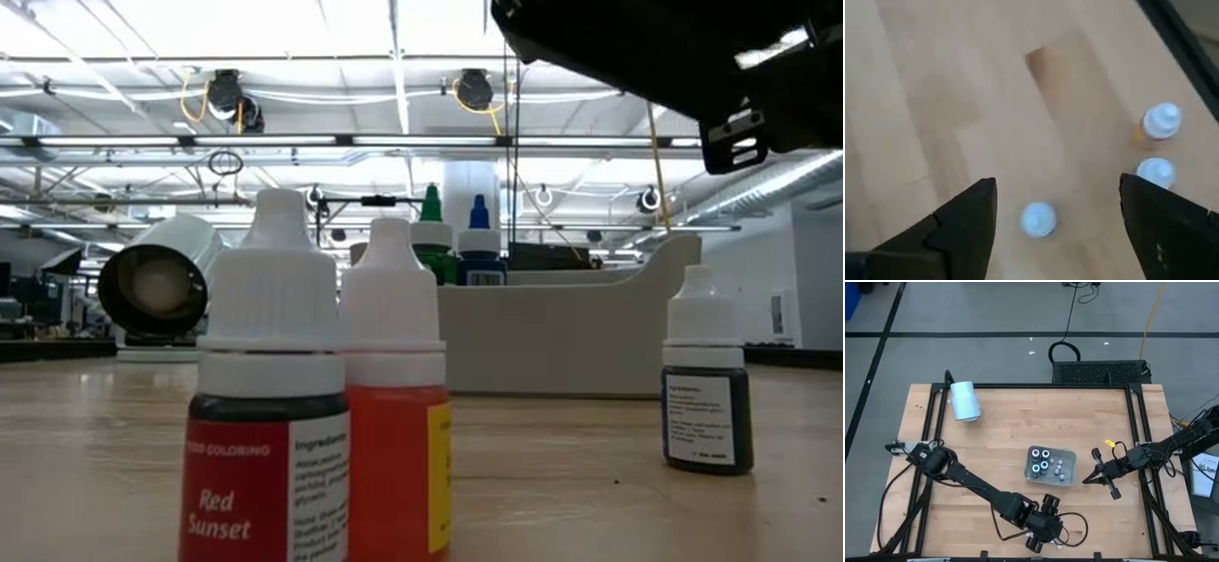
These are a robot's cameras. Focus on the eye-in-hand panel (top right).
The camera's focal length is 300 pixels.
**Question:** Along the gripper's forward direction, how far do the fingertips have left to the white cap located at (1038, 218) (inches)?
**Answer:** That'd be 1.1 in.

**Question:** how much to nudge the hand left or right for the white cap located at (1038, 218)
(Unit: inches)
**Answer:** 0.2 in left.

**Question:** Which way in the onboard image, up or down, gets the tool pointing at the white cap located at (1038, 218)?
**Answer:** Direction: down.

